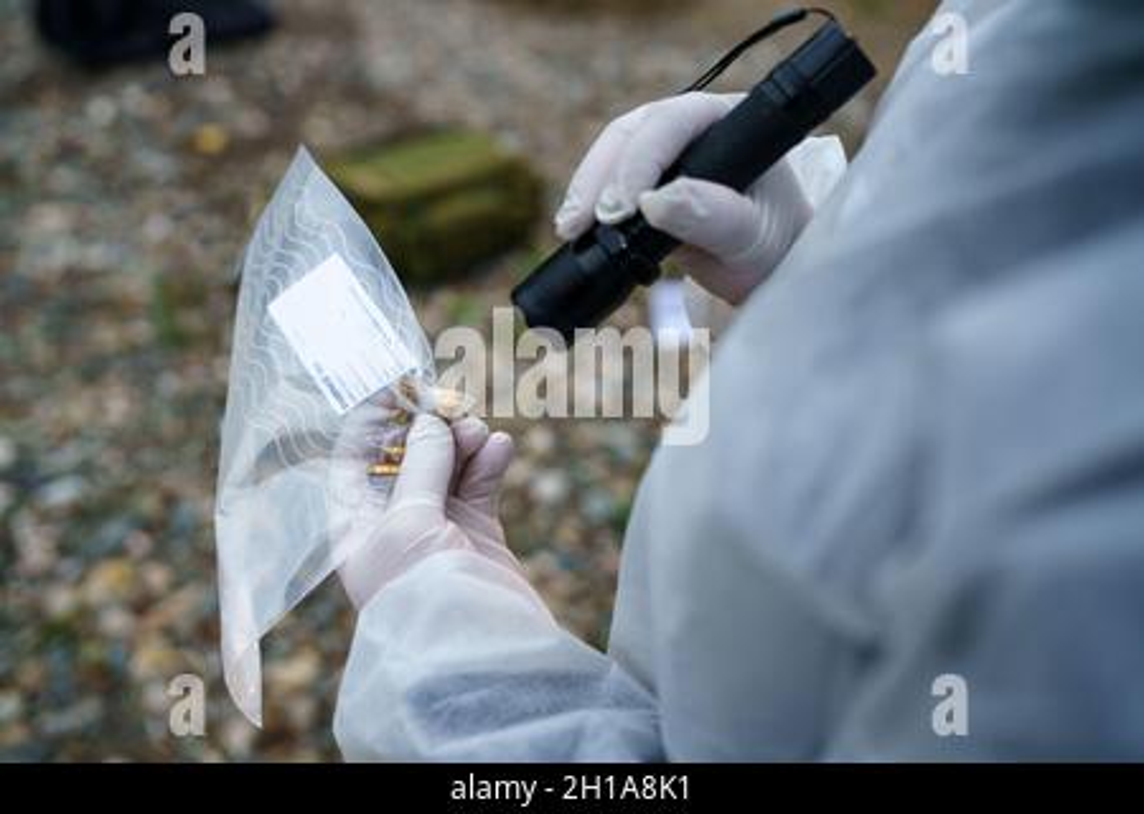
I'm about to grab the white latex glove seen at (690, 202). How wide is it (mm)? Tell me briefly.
To grasp the white latex glove seen at (690, 202), the gripper must open about 99 millimetres.
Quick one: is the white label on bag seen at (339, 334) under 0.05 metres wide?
Yes.
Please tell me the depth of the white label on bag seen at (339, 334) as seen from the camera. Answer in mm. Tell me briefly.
The white label on bag seen at (339, 334) sits 771 millimetres from the camera.
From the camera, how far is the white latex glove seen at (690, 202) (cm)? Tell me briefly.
The camera is separated from the white latex glove seen at (690, 202) by 77 centimetres.
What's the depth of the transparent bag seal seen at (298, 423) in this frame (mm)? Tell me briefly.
The transparent bag seal seen at (298, 423) lies at roughly 775 millimetres from the camera.
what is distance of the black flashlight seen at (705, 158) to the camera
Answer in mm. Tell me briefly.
The distance from the camera to the black flashlight seen at (705, 158) is 767 millimetres.
